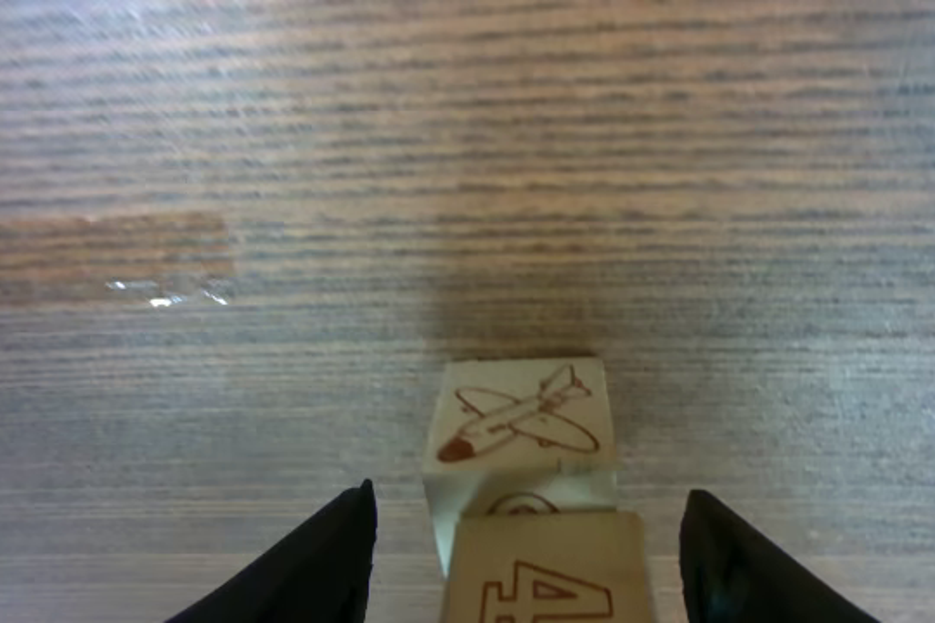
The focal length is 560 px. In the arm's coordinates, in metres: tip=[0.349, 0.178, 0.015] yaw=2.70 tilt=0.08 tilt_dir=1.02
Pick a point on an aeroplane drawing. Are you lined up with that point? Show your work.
Aeroplane drawing: pixel (511, 417)
Going straight down, the gripper lands at: (529, 414)
Gap right in the picture ~ -0.002 m
Gap up in the picture ~ 0.017 m
Picture right, in the arm's axes = (cos(yaw), sin(yaw)) = (cos(2.70), sin(2.70)) = (-0.904, 0.427)
Picture up, in the arm's axes = (-sin(yaw), cos(yaw)) = (-0.427, -0.904)
Move = gap right * picture right + gap up * picture up = -0.002 * (-0.904, 0.427) + 0.017 * (-0.427, -0.904) = (-0.005, -0.016) m
Goal = tip + move = (0.349, 0.178) + (-0.005, -0.016) = (0.344, 0.162) m
Length of the move = sqrt((-0.005)**2 + (-0.016)**2) = 0.017 m
Lined up (within 0.02 m)? 0.017 < 0.02, so yes
